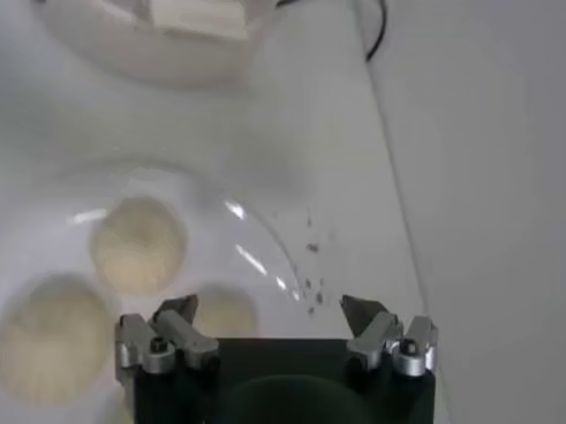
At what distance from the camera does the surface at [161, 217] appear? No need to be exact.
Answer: 35 centimeters
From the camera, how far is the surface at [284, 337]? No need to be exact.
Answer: 37 centimeters
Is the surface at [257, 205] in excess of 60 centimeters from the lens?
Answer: no
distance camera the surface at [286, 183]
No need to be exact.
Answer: 43 centimeters
